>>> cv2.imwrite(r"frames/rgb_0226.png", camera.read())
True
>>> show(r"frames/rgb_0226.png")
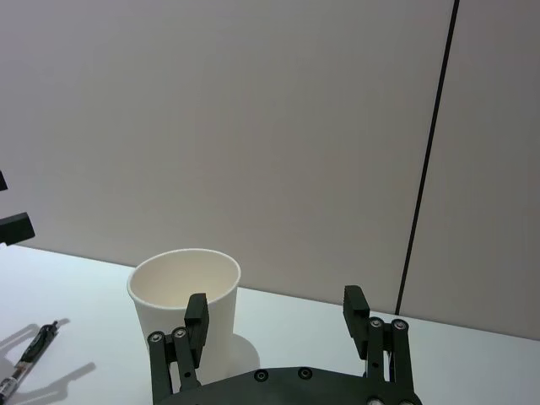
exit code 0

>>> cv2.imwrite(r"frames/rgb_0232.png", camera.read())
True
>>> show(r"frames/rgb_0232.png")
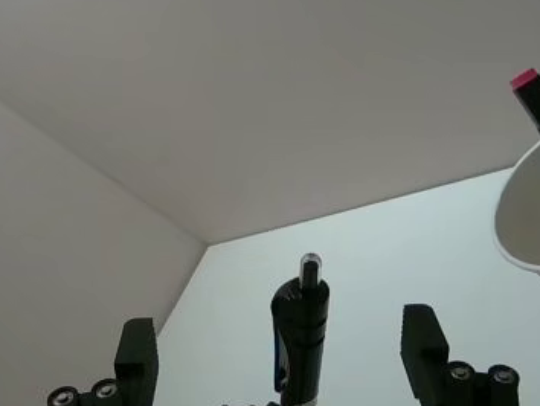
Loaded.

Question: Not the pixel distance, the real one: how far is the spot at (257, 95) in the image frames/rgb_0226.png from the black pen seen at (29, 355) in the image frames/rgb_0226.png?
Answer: 352 mm

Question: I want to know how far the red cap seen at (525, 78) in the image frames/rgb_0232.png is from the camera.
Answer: 302 mm

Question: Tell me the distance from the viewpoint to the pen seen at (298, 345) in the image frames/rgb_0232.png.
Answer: 184 mm

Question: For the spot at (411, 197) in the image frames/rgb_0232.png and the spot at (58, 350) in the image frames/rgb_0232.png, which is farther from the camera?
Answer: the spot at (58, 350) in the image frames/rgb_0232.png

